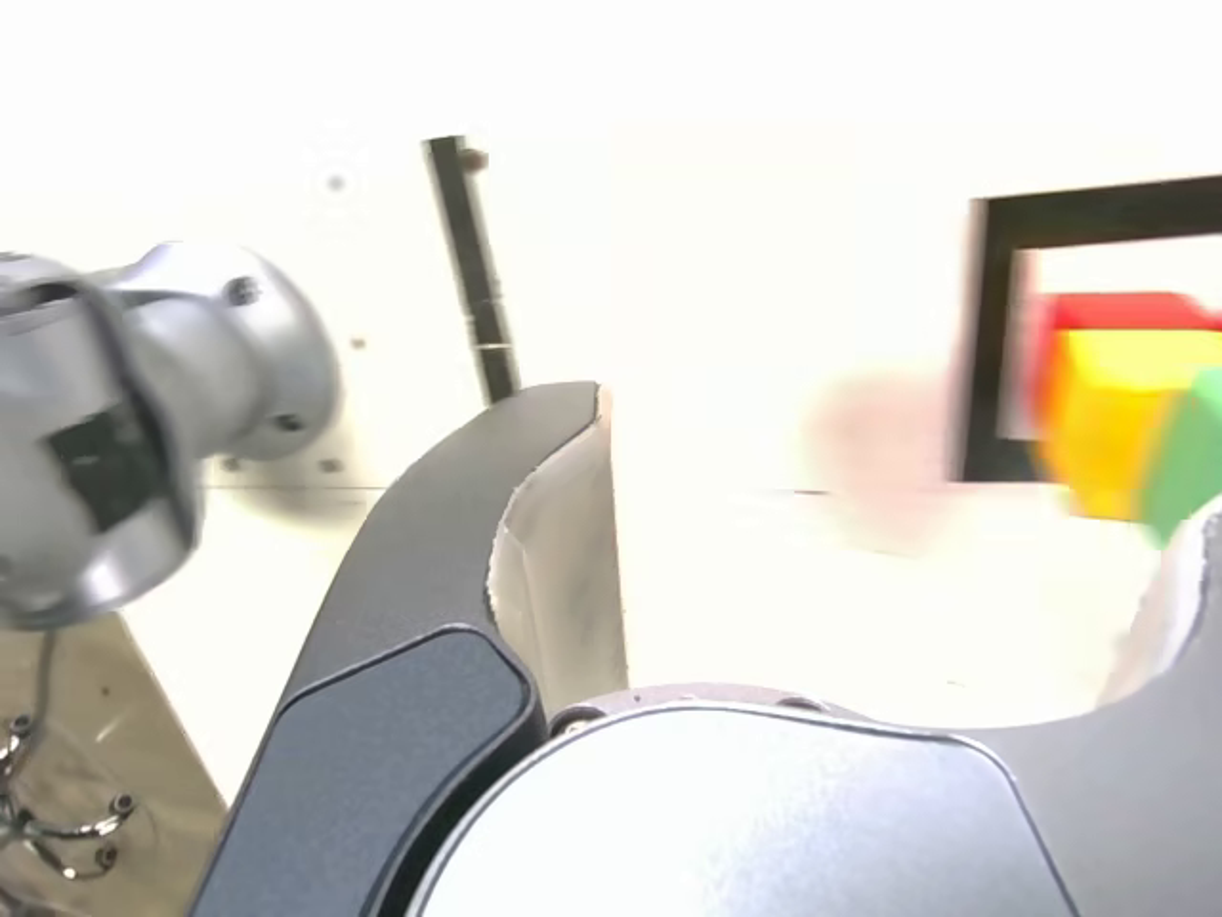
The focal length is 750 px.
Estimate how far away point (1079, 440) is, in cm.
19.6
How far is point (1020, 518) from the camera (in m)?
0.289
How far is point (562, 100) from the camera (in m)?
0.258
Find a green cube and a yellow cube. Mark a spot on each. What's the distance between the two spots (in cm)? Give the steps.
Green cube: pixel (1186, 463), depth ≈ 16.6 cm
Yellow cube: pixel (1117, 381), depth ≈ 18.3 cm
Difference across the image ≈ 2.1 cm
Depth difference = 18.3 - 16.6 = 1.7 cm
Total distance = sqrt(difference across the image^2 + depth difference^2) = sqrt(2.1^2 + 1.7^2) = 2.7 cm
